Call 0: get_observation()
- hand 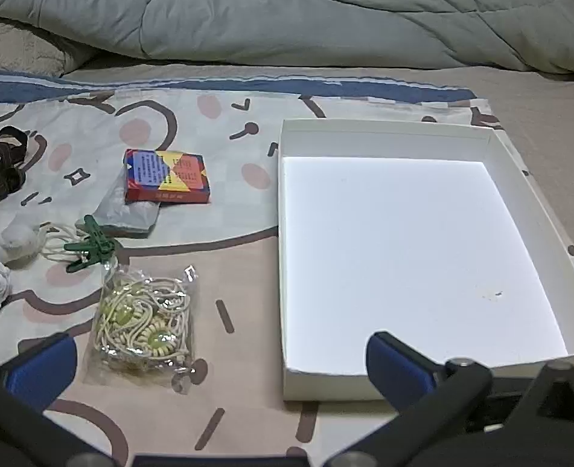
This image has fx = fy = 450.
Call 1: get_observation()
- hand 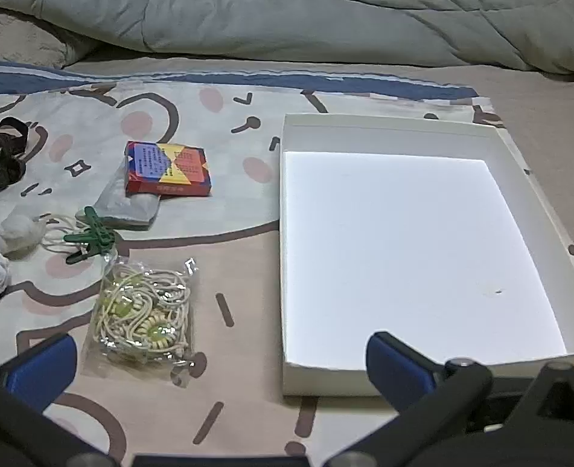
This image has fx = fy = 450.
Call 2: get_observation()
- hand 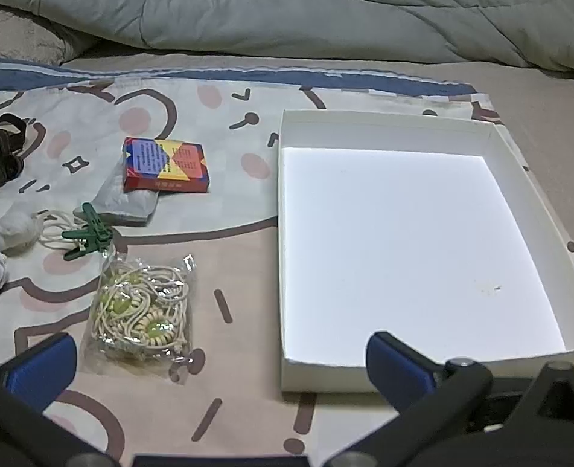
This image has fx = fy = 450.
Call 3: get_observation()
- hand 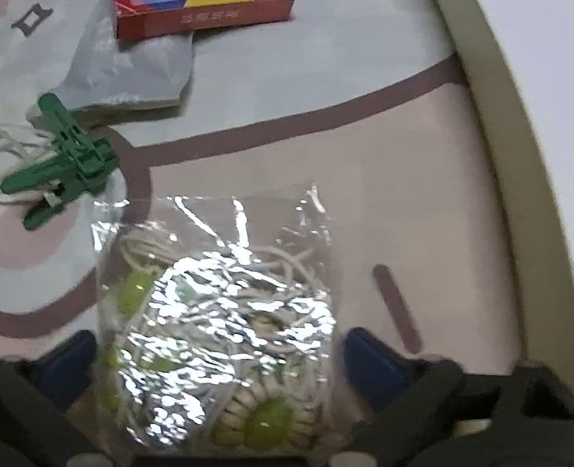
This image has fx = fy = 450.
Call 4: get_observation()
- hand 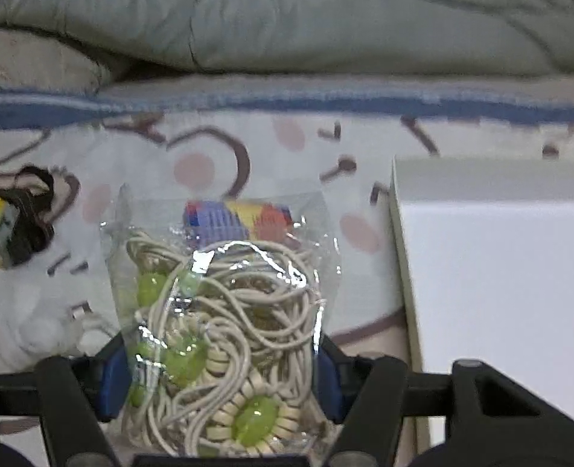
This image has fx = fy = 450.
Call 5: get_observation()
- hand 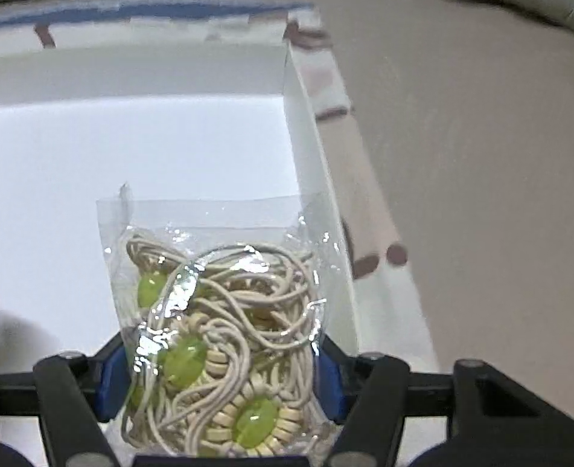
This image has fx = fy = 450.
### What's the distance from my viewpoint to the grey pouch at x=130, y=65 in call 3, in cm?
19.5

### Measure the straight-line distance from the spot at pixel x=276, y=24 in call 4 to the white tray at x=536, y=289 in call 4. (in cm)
47.3

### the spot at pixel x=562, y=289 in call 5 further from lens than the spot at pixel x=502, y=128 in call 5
No.

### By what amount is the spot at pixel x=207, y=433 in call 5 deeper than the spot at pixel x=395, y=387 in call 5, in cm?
2.8

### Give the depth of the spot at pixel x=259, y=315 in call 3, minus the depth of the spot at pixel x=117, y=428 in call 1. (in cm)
-15.7

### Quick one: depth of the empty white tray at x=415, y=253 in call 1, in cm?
42.5

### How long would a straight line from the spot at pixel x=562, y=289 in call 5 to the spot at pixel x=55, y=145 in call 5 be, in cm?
38.7

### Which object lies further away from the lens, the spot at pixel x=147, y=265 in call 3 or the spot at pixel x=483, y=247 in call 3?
spot at pixel x=483, y=247 in call 3

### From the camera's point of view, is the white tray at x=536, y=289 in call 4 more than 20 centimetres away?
Yes.

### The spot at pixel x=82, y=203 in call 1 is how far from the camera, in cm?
45.9

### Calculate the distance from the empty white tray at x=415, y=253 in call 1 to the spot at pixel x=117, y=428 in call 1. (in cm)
30.6

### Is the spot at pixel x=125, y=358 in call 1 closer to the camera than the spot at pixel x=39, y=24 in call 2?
Yes.

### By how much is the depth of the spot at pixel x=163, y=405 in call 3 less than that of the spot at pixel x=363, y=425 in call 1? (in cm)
18.9

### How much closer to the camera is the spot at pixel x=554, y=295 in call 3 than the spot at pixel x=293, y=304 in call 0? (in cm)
26.1

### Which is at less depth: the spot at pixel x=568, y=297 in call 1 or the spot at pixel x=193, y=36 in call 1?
spot at pixel x=568, y=297 in call 1

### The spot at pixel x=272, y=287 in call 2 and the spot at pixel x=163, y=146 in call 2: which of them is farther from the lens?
spot at pixel x=163, y=146 in call 2

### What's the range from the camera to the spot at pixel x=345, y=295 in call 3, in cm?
16.0

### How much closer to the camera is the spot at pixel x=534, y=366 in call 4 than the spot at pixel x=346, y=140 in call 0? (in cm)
24.4

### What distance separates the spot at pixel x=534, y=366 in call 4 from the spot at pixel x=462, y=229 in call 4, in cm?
14.3

